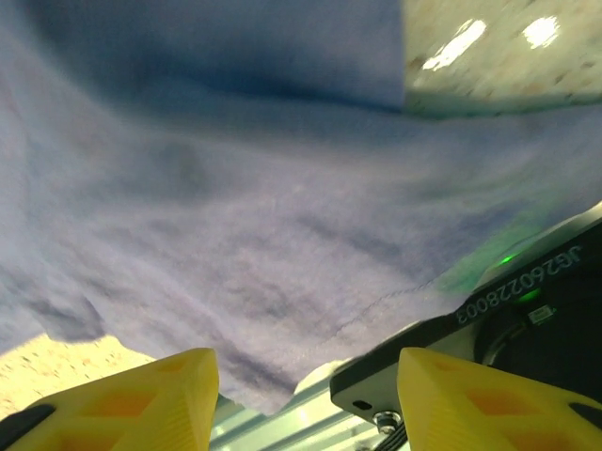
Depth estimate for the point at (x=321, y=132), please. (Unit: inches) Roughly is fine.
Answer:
Looking through the camera, the point at (x=321, y=132) is about 4 inches away.
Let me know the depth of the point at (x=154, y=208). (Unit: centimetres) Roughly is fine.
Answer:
The point at (x=154, y=208) has a depth from the camera of 12 centimetres.
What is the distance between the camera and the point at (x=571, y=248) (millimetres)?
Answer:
The estimated depth of the point at (x=571, y=248) from the camera is 123 millimetres.
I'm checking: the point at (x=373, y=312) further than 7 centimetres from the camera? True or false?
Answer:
true
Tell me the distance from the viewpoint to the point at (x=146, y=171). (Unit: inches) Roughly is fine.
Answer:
The z-distance from the camera to the point at (x=146, y=171) is 4 inches.
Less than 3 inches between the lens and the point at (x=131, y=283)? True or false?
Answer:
false
